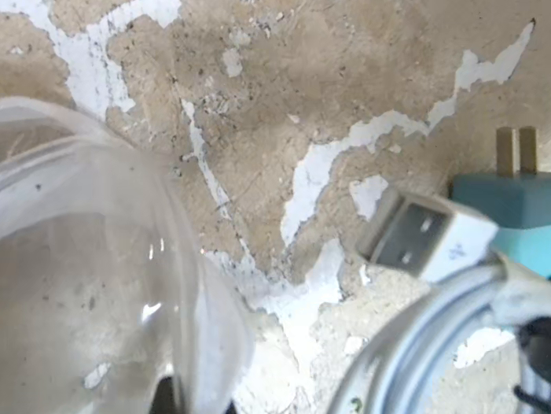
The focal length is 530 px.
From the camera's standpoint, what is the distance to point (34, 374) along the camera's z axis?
12.8 centimetres

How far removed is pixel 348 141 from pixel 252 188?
3.9 cm

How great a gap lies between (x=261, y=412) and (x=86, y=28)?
0.378ft

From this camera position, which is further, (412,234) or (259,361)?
(259,361)

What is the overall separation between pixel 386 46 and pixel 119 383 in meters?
0.130

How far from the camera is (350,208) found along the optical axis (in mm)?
182

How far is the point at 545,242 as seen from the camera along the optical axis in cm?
19.2

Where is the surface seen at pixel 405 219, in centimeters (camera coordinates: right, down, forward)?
(2.2, 0.1, 9.8)

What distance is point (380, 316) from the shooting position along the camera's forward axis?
19.3 centimetres

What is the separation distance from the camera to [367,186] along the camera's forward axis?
0.607 feet

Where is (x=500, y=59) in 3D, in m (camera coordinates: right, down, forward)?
(0.086, -0.056, 0.218)

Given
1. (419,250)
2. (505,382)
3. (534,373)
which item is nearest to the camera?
(419,250)

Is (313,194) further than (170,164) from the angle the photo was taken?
Yes

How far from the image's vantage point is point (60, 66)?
12.4 cm

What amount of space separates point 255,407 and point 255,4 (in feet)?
0.366

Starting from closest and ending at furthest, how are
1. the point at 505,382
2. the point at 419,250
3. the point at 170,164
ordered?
the point at 419,250 → the point at 170,164 → the point at 505,382

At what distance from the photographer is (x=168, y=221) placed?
14.4 centimetres

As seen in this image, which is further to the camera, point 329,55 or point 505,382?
point 505,382

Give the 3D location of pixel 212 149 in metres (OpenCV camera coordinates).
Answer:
(-0.019, -0.016, 0.151)

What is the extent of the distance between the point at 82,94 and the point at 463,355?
16.5cm

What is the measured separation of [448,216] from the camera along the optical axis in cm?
9.6

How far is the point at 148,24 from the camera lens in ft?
0.445

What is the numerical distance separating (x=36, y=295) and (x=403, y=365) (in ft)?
0.274
